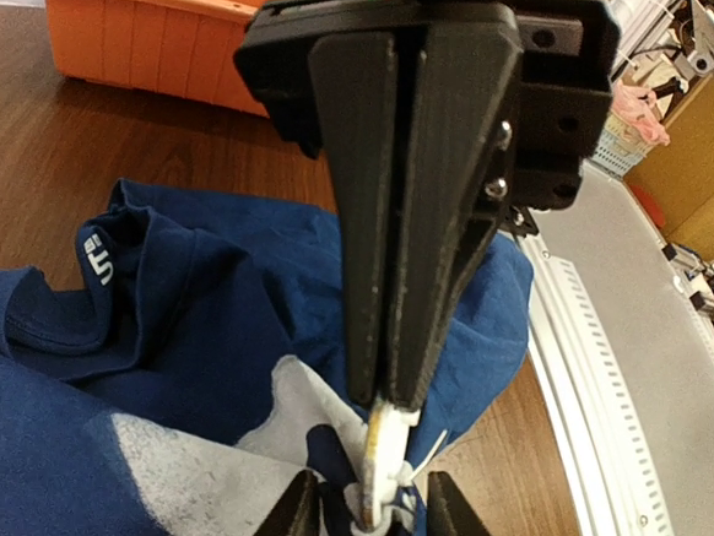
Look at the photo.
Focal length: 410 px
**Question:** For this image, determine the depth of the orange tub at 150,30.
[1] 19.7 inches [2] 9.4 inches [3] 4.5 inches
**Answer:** 2

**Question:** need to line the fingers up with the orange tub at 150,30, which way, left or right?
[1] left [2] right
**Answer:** 1

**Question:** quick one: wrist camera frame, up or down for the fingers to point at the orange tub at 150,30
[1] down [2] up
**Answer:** 2

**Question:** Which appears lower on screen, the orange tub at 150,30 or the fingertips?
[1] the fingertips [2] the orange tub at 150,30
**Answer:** 1

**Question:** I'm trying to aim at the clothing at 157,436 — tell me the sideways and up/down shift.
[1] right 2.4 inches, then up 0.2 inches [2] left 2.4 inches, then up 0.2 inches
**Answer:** 2

